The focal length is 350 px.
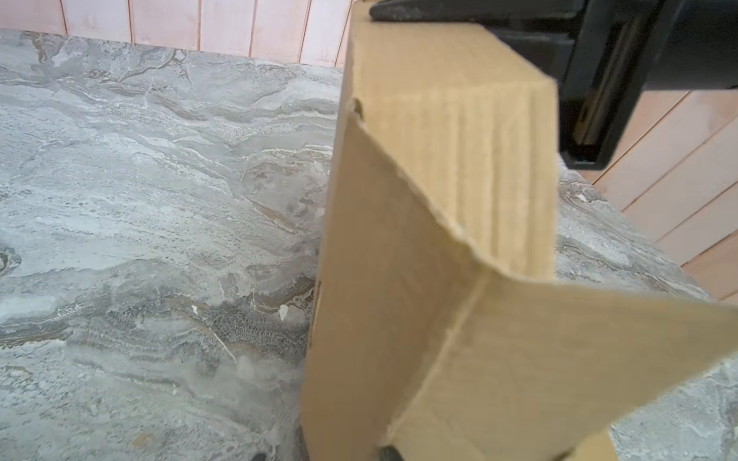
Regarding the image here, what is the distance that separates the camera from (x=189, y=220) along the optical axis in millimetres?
272

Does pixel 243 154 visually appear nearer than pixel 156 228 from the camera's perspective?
No

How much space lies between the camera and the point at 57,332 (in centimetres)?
18.0

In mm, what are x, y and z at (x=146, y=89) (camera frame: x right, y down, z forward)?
(-236, -139, 360)

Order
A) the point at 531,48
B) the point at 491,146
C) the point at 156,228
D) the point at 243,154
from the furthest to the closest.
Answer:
1. the point at 243,154
2. the point at 156,228
3. the point at 531,48
4. the point at 491,146

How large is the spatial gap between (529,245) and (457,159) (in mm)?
25

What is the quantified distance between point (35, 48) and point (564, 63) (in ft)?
1.517

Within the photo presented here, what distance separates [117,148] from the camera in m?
0.290

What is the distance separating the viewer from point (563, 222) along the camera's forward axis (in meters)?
0.536

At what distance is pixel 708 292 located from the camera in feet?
1.873

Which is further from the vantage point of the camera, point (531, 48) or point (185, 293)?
point (185, 293)

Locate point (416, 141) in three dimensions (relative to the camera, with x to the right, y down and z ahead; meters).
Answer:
(0.011, -0.020, 0.090)

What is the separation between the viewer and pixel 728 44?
13.8 centimetres

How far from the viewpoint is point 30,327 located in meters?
0.176

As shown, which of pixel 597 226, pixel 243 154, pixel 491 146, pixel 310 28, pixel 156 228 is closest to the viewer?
pixel 491 146

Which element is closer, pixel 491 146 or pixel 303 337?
pixel 491 146

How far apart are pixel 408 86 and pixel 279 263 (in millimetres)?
213

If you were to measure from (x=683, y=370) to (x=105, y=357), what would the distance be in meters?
0.247

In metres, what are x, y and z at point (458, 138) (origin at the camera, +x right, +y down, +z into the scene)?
(0.021, -0.020, 0.090)

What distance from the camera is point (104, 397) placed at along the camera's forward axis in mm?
170

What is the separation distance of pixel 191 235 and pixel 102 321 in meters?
0.088

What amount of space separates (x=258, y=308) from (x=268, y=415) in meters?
0.072

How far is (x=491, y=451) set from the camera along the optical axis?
0.103 meters
